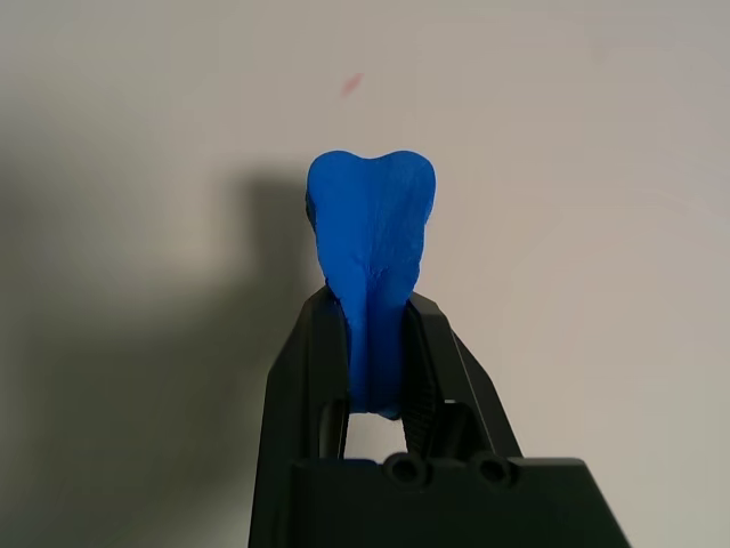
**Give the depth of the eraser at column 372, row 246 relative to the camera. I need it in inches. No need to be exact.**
5 inches

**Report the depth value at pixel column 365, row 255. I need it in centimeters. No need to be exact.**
12 centimeters

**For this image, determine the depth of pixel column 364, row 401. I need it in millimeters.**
117 millimeters

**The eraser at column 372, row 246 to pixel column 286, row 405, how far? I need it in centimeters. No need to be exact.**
5 centimeters

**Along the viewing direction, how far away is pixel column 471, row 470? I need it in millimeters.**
68 millimeters

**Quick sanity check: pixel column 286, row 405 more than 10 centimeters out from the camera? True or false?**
False

